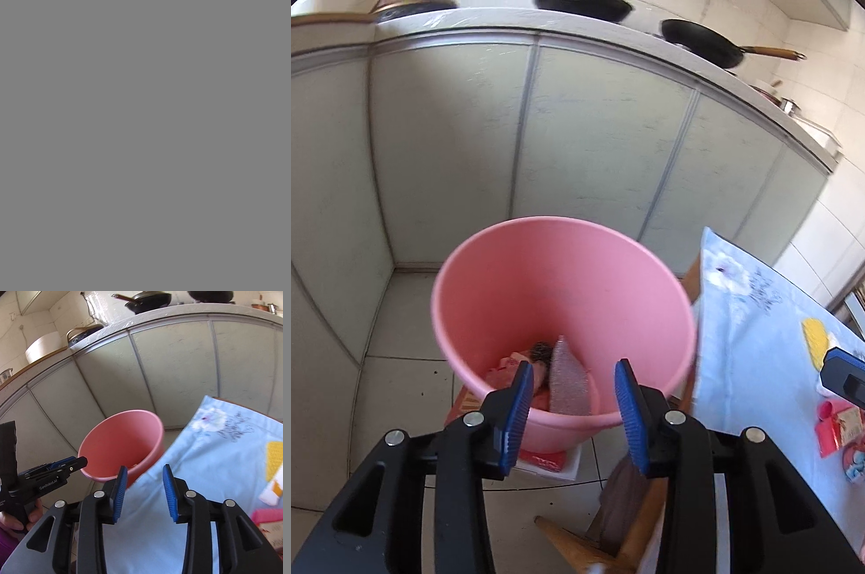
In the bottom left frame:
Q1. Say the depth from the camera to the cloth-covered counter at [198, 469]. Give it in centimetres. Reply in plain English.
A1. The cloth-covered counter at [198, 469] sits 20.1 cm from the camera.

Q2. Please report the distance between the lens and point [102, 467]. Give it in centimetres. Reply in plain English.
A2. From the viewpoint of this photo, point [102, 467] is 38.1 cm away.

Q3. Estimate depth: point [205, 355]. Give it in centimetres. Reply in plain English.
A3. Point [205, 355] appears at a camera distance of 51.6 cm.

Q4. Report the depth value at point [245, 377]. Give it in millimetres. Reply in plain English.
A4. The depth of point [245, 377] is 513 mm.

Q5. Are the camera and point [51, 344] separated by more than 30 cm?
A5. yes

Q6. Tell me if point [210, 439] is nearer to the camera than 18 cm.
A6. no

